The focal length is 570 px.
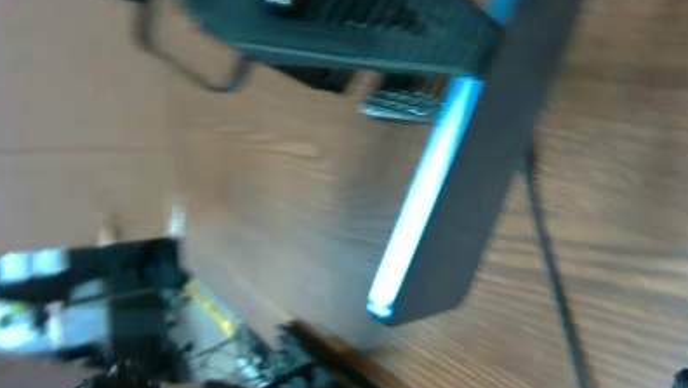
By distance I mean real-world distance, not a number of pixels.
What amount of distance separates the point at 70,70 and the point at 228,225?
0.325m

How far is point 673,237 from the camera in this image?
0.894ft

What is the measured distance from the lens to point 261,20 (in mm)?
170

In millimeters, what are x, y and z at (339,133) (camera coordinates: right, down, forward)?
(-2, -59, 551)

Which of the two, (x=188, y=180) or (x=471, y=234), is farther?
(x=188, y=180)

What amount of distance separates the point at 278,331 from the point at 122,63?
0.489 meters

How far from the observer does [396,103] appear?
25.0 centimetres

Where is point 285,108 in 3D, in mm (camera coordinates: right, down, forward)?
(-63, -96, 649)

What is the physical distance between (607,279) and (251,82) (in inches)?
20.80

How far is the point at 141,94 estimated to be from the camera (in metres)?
0.931

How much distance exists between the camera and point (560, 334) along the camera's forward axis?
34.3 centimetres

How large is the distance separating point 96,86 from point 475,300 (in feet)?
2.351

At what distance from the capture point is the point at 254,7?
16.9 centimetres

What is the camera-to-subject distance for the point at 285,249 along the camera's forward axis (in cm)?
68.3

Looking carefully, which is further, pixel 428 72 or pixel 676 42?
pixel 676 42

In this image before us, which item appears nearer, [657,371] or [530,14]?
[530,14]

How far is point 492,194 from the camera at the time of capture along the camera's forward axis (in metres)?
0.192

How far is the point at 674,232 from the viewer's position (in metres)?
0.272

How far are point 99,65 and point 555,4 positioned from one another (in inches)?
33.50

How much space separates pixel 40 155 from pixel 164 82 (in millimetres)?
206

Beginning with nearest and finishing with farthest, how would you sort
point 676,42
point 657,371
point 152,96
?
1. point 676,42
2. point 657,371
3. point 152,96

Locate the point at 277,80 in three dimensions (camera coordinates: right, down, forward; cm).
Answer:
(-7.4, -13.0, 66.0)

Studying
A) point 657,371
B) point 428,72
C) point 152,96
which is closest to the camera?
point 428,72
